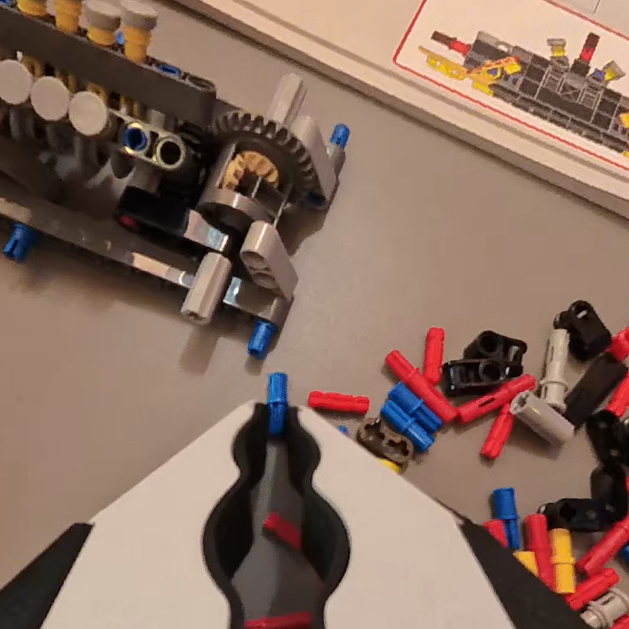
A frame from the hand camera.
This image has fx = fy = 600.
How far is it from pixel column 298, row 151 over to pixel column 378, row 408 (m)? Answer in JSON.

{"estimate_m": 0.065}

How far is it from pixel column 566, row 314 over to pixel column 121, row 501 (m)? Answer in JSON.

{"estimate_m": 0.130}

How far is it from pixel column 232, row 543 over to pixel column 557, row 306 (m)? Answer in JSON.

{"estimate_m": 0.125}

Which one is closer up, pixel column 121, row 501 or pixel column 298, row 151? Answer in JSON.

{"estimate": "pixel column 121, row 501"}

i need the depth for pixel column 419, row 264
Give it in m. Answer in JSON.

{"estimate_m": 0.180}

Range to pixel column 566, row 314 (m)? Answer in JSON.

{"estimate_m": 0.172}

In this picture, how far from the camera is pixel column 557, row 306 (m)? Answer in JSON.

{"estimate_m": 0.180}

